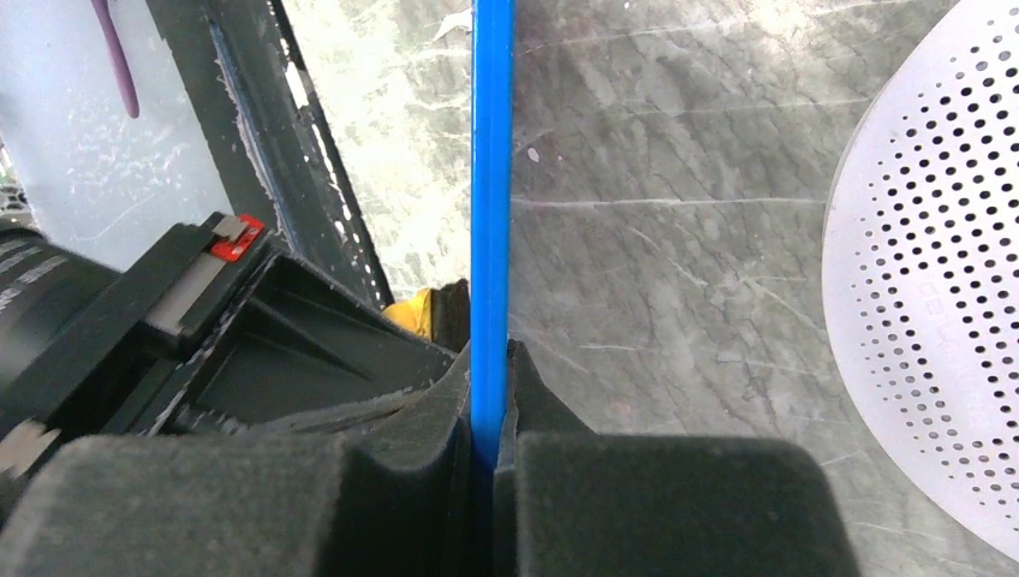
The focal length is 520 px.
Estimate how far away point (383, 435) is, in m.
0.079
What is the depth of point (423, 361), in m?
0.194
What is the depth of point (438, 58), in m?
0.293
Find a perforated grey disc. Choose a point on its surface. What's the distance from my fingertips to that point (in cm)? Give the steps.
Where the fingertips would meet: at (498, 351), depth: about 14.9 cm
Perforated grey disc: at (936, 263), depth: about 14.7 cm
Forward = object depth - fingertip depth = 14.7 - 14.9 = -0.2 cm
Right of the fingertips: about 12.5 cm
Down from the fingertips: about -2.5 cm
Straight-line distance = sqrt(forward^2 + right^2 + down^2) = sqrt((-0.2)^2 + 12.5^2 + (-2.5)^2) = 12.7 cm
